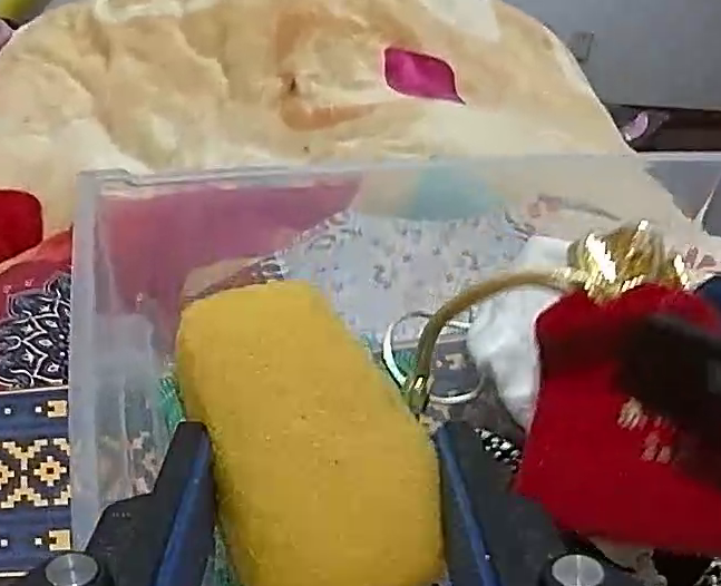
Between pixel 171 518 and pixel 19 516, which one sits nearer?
pixel 171 518

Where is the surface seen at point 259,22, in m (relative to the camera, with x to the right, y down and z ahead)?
(-0.105, -0.282, 0.672)

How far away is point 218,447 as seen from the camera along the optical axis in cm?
11.1

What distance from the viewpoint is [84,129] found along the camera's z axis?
579 millimetres

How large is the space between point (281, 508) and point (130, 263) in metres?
0.130

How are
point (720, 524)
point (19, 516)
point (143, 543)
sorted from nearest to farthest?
point (143, 543), point (720, 524), point (19, 516)

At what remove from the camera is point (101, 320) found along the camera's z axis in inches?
6.21

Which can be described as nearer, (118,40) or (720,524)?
(720,524)

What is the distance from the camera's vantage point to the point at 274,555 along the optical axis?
0.331ft

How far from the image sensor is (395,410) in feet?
0.379

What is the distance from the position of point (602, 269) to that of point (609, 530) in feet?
0.206

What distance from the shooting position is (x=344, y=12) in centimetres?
70.0

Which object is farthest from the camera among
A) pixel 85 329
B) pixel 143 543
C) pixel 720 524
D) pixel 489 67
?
pixel 489 67

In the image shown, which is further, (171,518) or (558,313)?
(558,313)

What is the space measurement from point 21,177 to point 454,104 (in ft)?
1.356

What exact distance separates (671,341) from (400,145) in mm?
445

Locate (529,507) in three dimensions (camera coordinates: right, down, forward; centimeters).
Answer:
(2.5, 3.1, 9.5)

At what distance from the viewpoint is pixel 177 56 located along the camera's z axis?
25.39 inches

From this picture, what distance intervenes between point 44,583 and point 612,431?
0.110m

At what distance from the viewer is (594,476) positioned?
0.422ft

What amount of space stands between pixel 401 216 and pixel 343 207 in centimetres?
2.1

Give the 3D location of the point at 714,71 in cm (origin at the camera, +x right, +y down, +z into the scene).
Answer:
(120.0, -72.9, 199.7)

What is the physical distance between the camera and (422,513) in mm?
105
